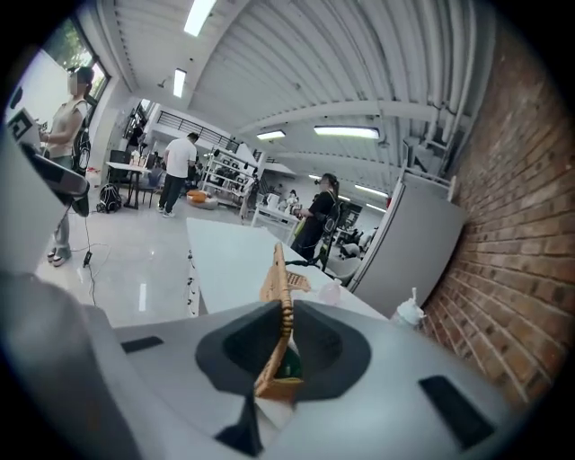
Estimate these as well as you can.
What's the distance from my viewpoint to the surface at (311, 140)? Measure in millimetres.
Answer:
Somewhere near 3379 millimetres.
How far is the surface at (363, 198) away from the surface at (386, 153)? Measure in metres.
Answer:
The distance is about 1.994 metres.
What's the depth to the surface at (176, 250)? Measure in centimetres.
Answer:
145.4 centimetres or so.
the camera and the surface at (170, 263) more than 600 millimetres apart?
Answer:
yes
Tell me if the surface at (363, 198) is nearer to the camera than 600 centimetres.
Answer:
yes
